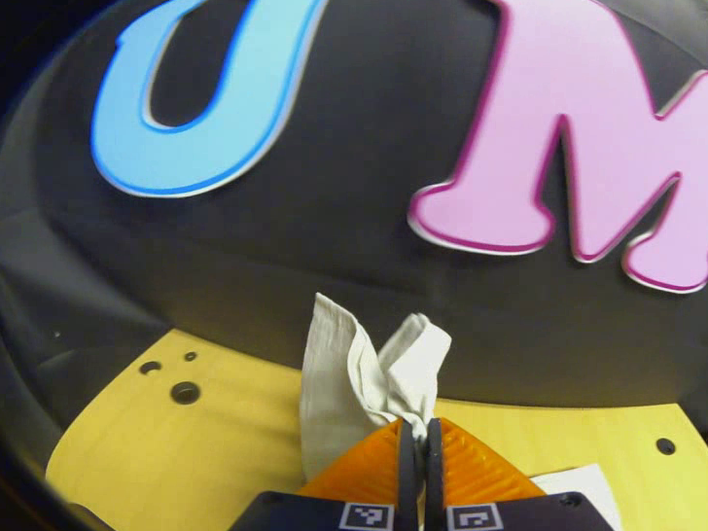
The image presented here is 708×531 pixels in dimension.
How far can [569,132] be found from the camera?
169 mm

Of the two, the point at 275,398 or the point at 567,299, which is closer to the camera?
the point at 567,299

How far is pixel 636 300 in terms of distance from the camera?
0.222 metres

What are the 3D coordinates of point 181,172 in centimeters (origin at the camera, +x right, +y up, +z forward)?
(-17.6, 10.3, 26.1)

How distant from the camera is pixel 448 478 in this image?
7.5 cm

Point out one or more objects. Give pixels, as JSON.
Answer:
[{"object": "trousers", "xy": [348, 384]}]

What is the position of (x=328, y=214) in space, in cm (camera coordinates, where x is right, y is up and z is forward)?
(-2.3, 4.9, 26.2)

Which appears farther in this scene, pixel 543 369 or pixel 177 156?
pixel 543 369

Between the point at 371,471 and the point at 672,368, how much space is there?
0.519 meters

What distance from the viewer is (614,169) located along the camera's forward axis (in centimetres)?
17.1

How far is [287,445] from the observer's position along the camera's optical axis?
0.334 meters

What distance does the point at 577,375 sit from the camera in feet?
0.999

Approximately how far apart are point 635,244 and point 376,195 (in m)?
0.240

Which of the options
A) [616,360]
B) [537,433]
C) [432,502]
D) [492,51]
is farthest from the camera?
[537,433]

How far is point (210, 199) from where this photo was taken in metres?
0.281

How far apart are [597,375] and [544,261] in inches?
9.67

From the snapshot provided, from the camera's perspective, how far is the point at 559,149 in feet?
0.586

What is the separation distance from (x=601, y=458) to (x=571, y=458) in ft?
0.199
